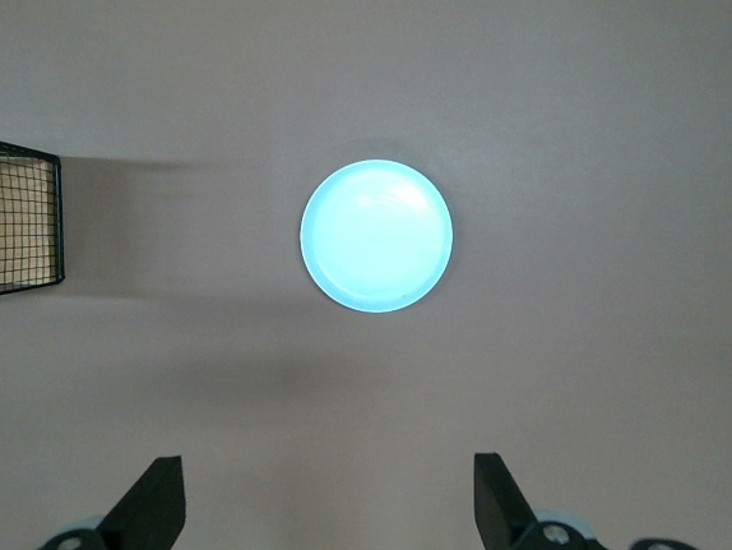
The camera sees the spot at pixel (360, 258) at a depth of 61.7cm.
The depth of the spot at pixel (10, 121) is 59.8cm.
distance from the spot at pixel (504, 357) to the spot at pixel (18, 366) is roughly 63.1cm
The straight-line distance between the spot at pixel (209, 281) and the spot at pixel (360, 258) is 19.2cm.
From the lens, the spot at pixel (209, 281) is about 62.2cm away.
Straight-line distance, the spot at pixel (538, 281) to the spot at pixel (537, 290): 1.1cm.
